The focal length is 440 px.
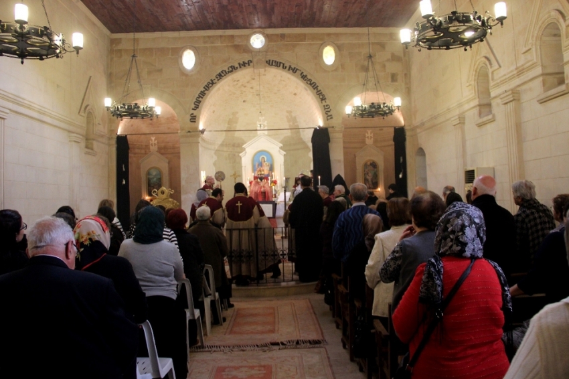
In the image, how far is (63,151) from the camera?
10164 mm

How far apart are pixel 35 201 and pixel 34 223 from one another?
7.91 m

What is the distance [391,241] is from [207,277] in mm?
3118

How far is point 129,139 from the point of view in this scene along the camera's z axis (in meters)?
16.0

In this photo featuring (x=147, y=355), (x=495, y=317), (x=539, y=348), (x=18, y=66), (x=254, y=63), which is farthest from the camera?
(x=254, y=63)

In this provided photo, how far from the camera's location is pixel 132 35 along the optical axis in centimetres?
1277

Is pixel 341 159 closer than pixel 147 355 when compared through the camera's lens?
No

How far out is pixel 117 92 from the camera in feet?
41.6

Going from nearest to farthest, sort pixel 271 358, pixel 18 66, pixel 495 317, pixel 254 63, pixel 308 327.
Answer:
pixel 495 317 → pixel 271 358 → pixel 308 327 → pixel 18 66 → pixel 254 63

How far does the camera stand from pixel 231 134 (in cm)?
1647

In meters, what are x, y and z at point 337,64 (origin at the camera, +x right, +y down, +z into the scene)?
(1.53, -3.60, 12.73)

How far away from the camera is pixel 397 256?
2.30 meters

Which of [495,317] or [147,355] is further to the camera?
[147,355]

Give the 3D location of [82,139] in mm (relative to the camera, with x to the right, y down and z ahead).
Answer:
(-5067, -1252, 11086)

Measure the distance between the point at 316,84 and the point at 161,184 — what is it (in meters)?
6.85

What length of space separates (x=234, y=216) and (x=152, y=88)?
24.1ft

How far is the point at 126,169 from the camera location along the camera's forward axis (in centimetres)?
1303

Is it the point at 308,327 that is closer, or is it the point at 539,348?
the point at 539,348

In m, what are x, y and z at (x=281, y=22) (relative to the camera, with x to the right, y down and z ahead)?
(-0.08, -4.67, 12.34)

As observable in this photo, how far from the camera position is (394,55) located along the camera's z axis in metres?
12.9

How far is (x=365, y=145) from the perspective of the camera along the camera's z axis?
15.3m

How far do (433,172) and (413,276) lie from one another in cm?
979

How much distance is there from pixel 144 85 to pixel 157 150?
13.0ft
